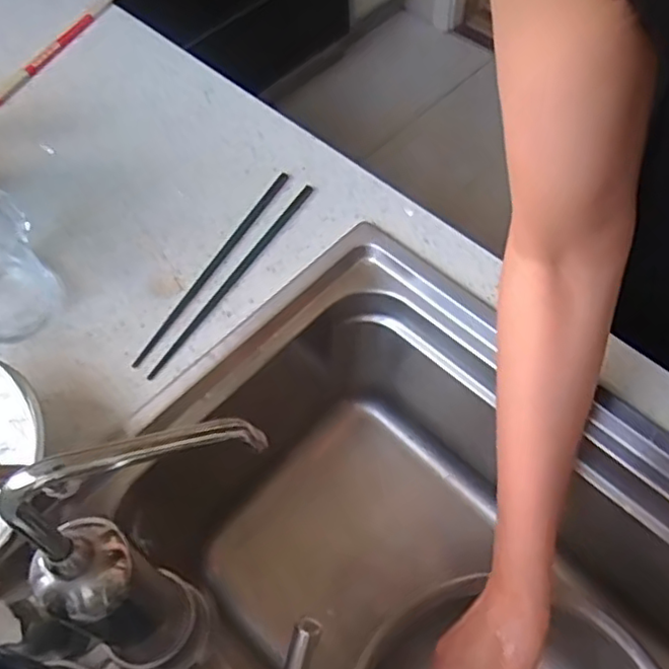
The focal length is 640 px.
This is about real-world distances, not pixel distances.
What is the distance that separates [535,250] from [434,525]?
0.394 metres

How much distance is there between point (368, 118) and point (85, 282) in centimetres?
152.3

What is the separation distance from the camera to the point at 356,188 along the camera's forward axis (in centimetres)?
63.3

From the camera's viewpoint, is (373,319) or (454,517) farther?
(454,517)

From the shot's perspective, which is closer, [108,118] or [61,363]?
[61,363]

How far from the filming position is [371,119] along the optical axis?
6.369ft

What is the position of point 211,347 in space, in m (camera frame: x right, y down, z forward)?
(-0.102, 0.010, 0.544)

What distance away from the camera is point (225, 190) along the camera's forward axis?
0.644 meters

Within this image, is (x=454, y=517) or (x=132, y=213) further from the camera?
(x=454, y=517)

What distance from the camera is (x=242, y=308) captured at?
1.855ft

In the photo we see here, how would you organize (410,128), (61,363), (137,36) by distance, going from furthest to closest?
(410,128) → (137,36) → (61,363)

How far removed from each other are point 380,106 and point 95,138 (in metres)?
1.428

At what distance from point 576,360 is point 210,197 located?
0.390m

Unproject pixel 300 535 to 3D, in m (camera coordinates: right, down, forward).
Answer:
(-0.034, 0.207, 0.671)

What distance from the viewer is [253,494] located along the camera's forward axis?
66.3 cm

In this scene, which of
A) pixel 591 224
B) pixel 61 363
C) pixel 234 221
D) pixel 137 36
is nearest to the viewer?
pixel 591 224

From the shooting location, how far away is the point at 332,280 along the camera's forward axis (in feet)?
1.892

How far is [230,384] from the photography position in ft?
1.762

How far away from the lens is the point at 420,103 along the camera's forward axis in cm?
199.1

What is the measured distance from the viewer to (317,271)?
22.66 inches

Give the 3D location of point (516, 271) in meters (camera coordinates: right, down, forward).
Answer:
(0.119, -0.042, 0.416)

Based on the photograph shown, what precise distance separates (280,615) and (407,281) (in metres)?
0.350

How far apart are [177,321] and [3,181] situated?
26.0cm
